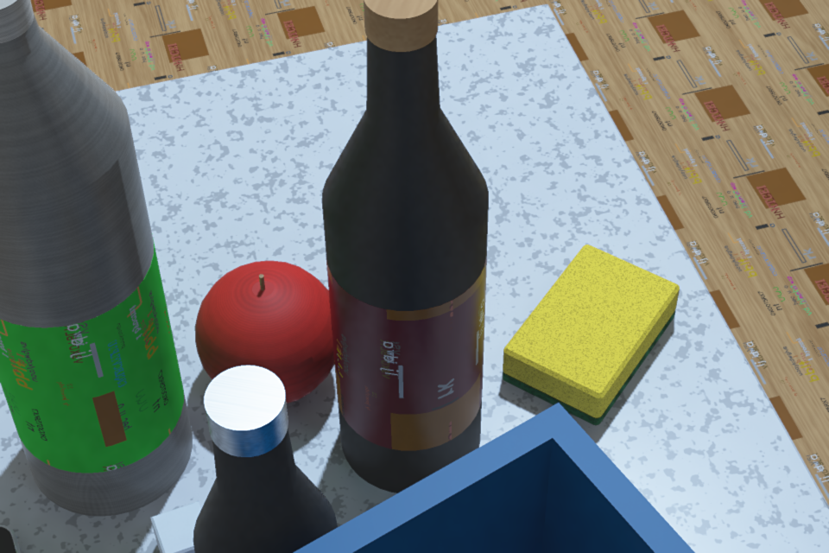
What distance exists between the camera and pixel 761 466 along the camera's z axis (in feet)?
2.742

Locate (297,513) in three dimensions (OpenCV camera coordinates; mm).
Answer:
(-46, 94, 621)

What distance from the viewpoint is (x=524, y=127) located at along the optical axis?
101.1 centimetres

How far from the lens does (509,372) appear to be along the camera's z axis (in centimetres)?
86.6

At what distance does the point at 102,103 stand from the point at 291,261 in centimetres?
28.8

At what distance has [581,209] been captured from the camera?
3.156ft

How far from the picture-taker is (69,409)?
2.457 ft

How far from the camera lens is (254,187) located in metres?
0.978

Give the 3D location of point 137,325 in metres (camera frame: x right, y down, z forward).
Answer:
(-0.129, 0.023, 0.732)

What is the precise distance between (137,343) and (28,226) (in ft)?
0.342

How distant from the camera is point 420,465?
0.807 m

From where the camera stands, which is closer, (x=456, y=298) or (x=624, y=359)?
(x=456, y=298)

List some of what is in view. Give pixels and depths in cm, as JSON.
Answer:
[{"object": "sponge", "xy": [590, 333], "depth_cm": 86.2}]

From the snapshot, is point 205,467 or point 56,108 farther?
point 205,467

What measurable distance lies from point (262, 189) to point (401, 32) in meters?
0.369

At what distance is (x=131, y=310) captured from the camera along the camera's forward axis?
2.369 ft

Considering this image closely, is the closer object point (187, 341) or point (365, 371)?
point (365, 371)

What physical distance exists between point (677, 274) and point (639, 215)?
51 millimetres
